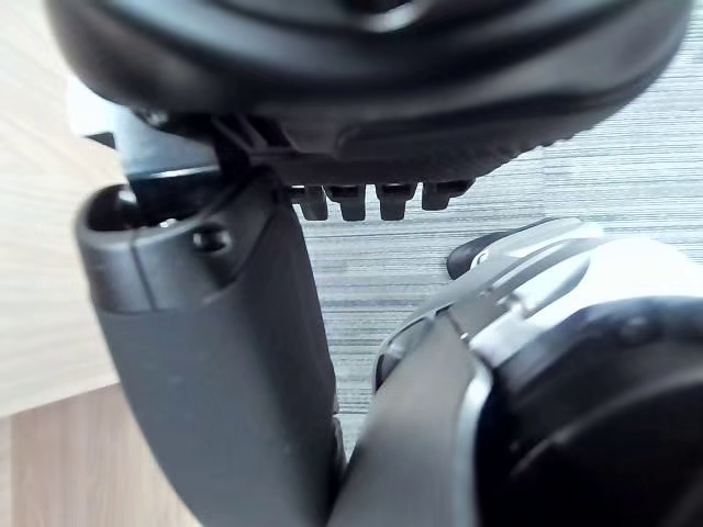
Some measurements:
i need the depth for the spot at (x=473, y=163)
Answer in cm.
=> around 7.1 centimeters
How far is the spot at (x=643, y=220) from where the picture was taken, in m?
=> around 0.537 meters
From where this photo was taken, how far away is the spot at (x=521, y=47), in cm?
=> around 4.5 centimeters
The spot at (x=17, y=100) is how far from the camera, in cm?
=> around 27.7 centimeters
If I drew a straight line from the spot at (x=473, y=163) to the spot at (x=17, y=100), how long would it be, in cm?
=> around 39.5 centimeters
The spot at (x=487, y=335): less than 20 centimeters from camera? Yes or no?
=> yes
